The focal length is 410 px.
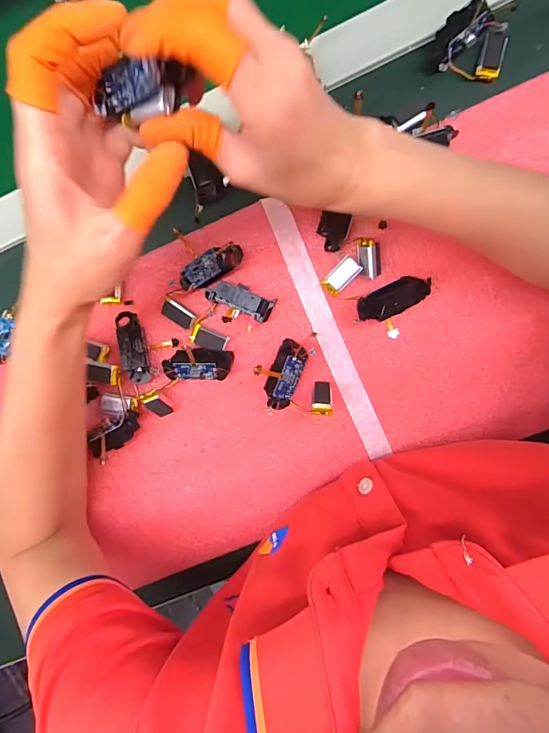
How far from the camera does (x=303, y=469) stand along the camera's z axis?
0.348m

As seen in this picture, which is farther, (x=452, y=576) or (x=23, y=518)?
(x=23, y=518)

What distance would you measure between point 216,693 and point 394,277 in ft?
0.960

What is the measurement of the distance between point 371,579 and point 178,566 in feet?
0.669

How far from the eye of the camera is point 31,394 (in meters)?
0.252

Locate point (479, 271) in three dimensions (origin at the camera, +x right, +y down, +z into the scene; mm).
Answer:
(163, -75, 328)

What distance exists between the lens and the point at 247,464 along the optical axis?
0.352m

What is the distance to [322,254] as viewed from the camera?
0.332 metres

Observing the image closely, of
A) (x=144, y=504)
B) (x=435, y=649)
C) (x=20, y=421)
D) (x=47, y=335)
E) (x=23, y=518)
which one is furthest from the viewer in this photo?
(x=144, y=504)

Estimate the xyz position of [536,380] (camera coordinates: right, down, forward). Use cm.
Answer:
(21.0, 1.1, 33.0)

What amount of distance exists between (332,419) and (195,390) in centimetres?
11.8

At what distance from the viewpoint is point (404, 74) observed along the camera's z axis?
1.076 feet

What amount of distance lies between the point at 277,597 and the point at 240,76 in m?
0.263

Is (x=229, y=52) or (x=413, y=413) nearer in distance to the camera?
(x=229, y=52)

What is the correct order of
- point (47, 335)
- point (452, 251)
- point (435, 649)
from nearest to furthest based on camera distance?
point (435, 649) < point (47, 335) < point (452, 251)

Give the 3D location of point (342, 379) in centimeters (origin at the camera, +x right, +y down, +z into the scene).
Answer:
(5.6, 1.1, 34.1)

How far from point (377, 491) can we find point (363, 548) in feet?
0.197

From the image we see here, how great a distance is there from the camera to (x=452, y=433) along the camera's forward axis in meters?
0.340

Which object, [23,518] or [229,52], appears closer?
[229,52]

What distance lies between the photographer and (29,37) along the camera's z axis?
16.2cm

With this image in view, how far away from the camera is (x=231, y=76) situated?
0.167m

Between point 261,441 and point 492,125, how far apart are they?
1.010 ft

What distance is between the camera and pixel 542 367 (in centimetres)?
32.9
